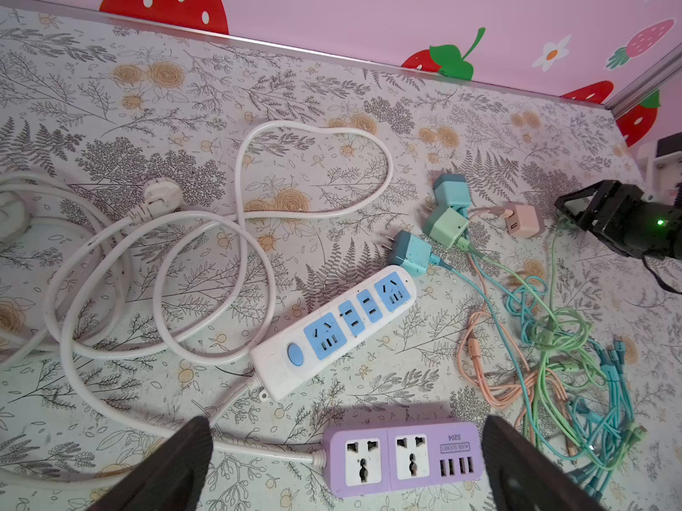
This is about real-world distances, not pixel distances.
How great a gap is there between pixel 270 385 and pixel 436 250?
25.5 centimetres

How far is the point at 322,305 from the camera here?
0.318 m

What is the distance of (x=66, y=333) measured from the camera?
0.235 m

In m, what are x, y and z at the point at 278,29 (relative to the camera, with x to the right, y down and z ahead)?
(-0.086, -0.296, 0.414)

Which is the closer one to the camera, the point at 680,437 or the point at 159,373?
the point at 159,373

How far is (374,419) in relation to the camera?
0.291m

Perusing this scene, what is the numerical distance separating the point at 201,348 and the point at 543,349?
0.402 m

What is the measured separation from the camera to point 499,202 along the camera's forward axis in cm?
43.4

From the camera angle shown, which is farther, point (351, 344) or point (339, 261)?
point (339, 261)

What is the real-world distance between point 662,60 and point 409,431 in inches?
32.48

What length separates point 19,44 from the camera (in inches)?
13.42

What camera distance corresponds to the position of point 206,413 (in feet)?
0.860

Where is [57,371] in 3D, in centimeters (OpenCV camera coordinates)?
(-23.8, 9.1, 24.5)

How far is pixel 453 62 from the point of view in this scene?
0.503m

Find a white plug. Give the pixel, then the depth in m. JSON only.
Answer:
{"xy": [162, 194], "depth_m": 0.289}

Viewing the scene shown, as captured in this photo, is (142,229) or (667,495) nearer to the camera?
(142,229)

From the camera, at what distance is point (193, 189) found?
0.330 m

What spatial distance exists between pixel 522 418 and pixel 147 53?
0.625 m
